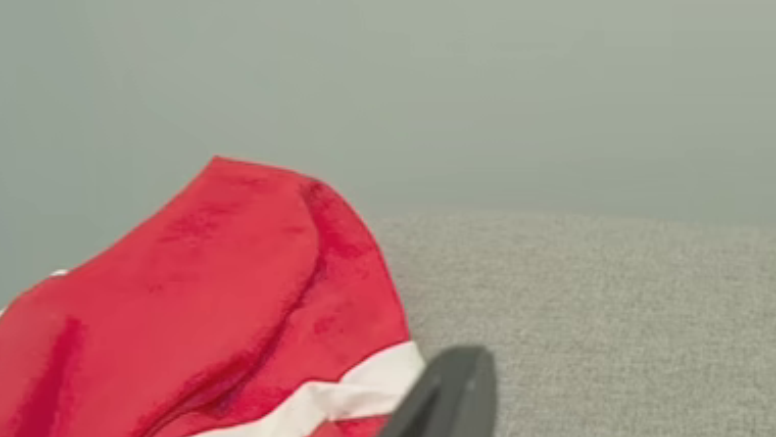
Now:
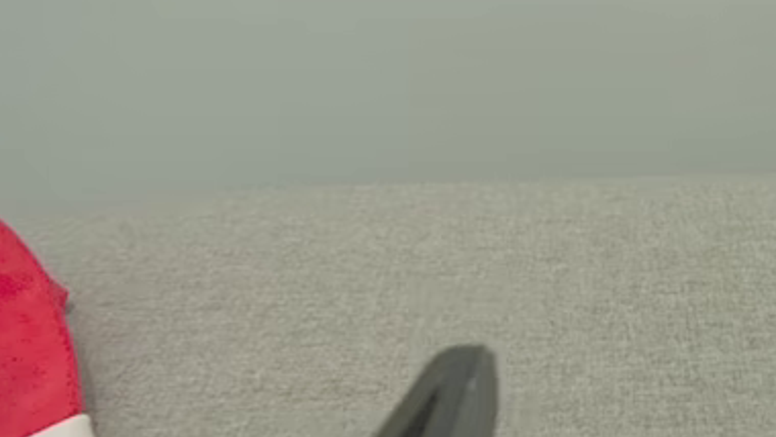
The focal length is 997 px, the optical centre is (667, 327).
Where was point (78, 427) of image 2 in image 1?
[412, 348]
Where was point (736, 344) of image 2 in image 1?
out of view
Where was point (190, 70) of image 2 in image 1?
[406, 111]
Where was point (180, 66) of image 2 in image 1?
[398, 107]
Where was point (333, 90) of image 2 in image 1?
[520, 138]
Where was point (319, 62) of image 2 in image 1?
[512, 114]
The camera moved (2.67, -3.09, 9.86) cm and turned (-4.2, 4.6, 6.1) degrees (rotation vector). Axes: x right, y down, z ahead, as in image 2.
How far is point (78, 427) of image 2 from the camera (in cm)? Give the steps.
Match in image 1: (412, 348)
Lens distortion: small
Corrected for the turn = (412, 348) rotated by (4.2, -4.6, -6.1) degrees = (325, 307)
Parallax in x = 325 − 78 = 247 px
Pixels from centre = 325 − 667 = -342 px
Depth = (focal length × move right − pixels from centre × move ahead) / parallax = (997 × 2.67 − (-342) × 9.86) / 247 = (2661.99 − (-3372.12)) / 247 = 6034.11 / 247 = 24.4 cm
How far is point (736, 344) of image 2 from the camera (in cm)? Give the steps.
Match in image 1: out of view, so can't triangulate
Depth ≈ 28.0 cm
